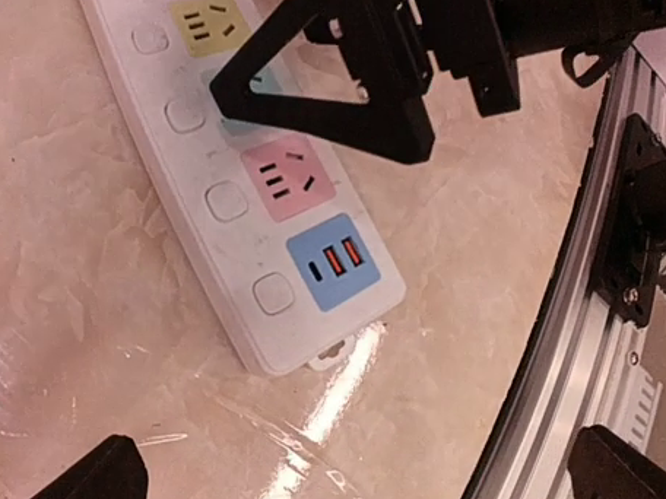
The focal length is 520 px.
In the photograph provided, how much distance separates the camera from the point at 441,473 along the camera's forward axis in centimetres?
25.0

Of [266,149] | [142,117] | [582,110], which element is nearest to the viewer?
[142,117]

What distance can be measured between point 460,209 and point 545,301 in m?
0.091

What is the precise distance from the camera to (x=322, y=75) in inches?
10.98

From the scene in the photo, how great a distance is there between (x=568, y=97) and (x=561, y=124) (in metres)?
0.036

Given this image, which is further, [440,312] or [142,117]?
[440,312]

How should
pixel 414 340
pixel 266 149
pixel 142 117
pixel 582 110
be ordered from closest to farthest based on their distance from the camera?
pixel 142 117
pixel 266 149
pixel 414 340
pixel 582 110

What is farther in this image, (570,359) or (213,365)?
(570,359)

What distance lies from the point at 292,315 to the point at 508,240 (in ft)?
0.536

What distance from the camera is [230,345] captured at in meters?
0.223

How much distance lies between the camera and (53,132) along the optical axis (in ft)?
0.685

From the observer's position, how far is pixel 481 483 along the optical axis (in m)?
0.259

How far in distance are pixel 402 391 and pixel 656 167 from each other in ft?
0.870

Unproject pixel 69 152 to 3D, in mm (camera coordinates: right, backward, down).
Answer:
(-120, -211, -42)

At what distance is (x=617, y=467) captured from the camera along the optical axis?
0.249 ft

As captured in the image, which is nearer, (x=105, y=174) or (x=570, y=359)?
(x=105, y=174)

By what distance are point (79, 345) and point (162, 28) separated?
14.4 cm

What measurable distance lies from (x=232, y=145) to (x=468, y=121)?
171 mm

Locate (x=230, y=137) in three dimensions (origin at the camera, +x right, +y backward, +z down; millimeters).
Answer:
(-44, -216, -48)

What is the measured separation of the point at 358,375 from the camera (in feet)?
0.804

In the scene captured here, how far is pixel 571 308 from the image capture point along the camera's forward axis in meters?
0.320

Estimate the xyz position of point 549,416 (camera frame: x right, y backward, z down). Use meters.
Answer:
(0.132, -0.289, 0.105)

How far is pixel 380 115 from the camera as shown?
148 millimetres
